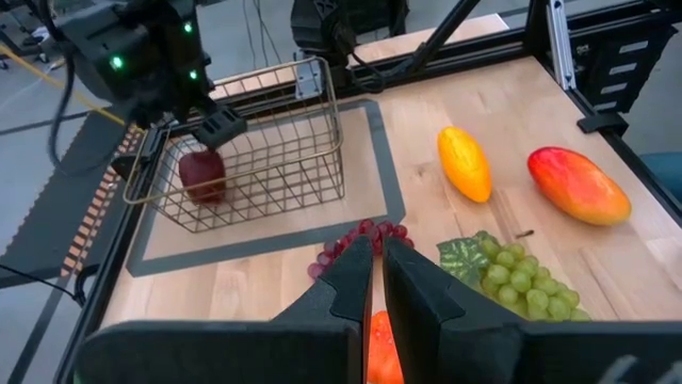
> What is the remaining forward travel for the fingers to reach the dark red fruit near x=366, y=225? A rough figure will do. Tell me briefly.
281 mm or so.
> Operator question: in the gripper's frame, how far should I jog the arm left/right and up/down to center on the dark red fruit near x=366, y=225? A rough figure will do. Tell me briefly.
Go 16 mm to the right and 120 mm down.
